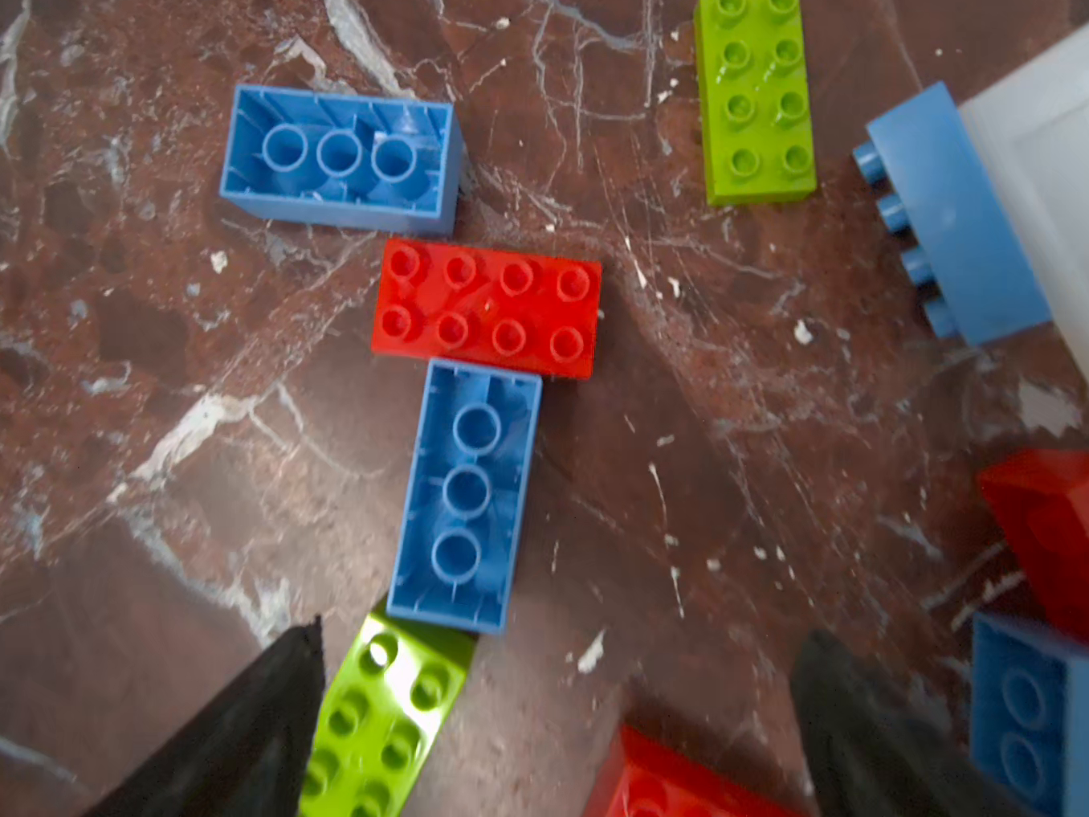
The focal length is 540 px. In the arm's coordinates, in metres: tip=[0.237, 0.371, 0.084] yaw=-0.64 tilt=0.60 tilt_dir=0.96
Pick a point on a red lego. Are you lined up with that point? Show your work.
Red lego: at (667, 784)
Going straight down, the gripper lands at: (549, 551)
Gap right in the image ≈ 0.032 m
Gap up in the image ≈ -0.053 m
Image right, in the arm's axes = (cos(yaw), sin(yaw)) = (cos(-0.64), sin(-0.64)) = (0.802, -0.597)
Image up, in the arm's axes = (-sin(yaw), cos(yaw)) = (0.597, 0.802)
Move = gap right * image right + gap up * image up = 0.032 * (0.802, -0.597) + (-0.053) * (0.597, 0.802) = (-0.006, -0.062) m
Goal = tip + move = (0.237, 0.371) + (-0.006, -0.062) = (0.231, 0.309) m
Distance to move = sqrt((-0.006)^2 + (-0.062)^2) = 0.062 m
Lined up (within 0.02 m)? 0.062 >= 0.02, so no
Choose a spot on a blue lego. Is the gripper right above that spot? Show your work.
Blue lego: at (467, 501)
Going straight down, the gripper lands at: (549, 551)
Gap right in the image ≈ -0.023 m
Gap up in the image ≈ 0.016 m
Image right, in the arm's axes = (cos(yaw), sin(yaw)) = (cos(-0.64), sin(-0.64)) = (0.802, -0.597)
Image up, in the arm's axes = (-sin(yaw), cos(yaw)) = (0.597, 0.802)
Move = gap right * image right + gap up * image up = -0.023 * (0.802, -0.597) + 0.016 * (0.597, 0.802) = (-0.009, 0.027) m
Goal = tip + move = (0.237, 0.371) + (-0.009, 0.027) = (0.228, 0.398) m
Distance to move = sqrt((-0.009)^2 + 0.027^2) = 0.028 m
Lined up (within 0.02 m)? 0.028 >= 0.02, so no
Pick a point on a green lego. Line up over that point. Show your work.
Green lego: at (384, 718)
Going straight down, the gripper lands at: (549, 551)
Gap right in the image ≈ -0.045 m
Gap up in the image ≈ -0.037 m
Image right, in the arm's axes = (cos(yaw), sin(yaw)) = (cos(-0.64), sin(-0.64)) = (0.802, -0.597)
Image up, in the arm's axes = (-sin(yaw), cos(yaw)) = (0.597, 0.802)
Move = gap right * image right + gap up * image up = -0.045 * (0.802, -0.597) + (-0.037) * (0.597, 0.802) = (-0.058, -0.003) m
Goal = tip + move = (0.237, 0.371) + (-0.058, -0.003) = (0.179, 0.368) m
Distance to move = sqrt((-0.058)^2 + (-0.003)^2) = 0.058 m
Already lined up (within 0.02 m)? 0.058 >= 0.02, so no
